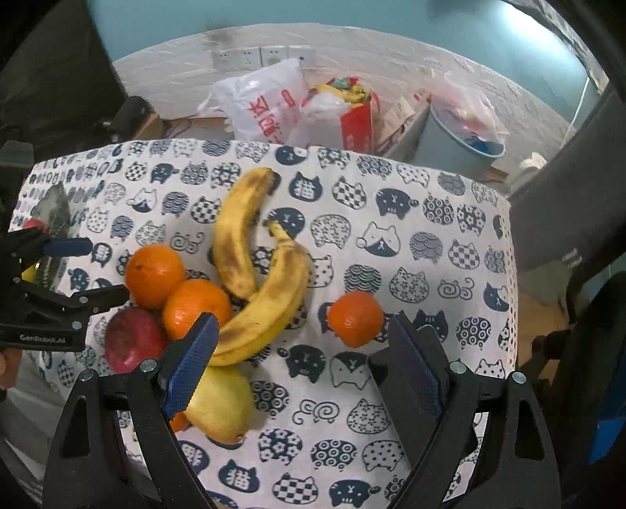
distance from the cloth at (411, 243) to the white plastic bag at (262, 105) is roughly 57 centimetres
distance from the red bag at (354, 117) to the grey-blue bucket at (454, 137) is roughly 25 centimetres
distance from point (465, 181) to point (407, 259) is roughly 14 centimetres
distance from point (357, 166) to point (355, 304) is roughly 16 centimetres
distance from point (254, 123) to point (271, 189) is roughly 46 centimetres
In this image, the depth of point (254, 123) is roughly 60 centimetres.
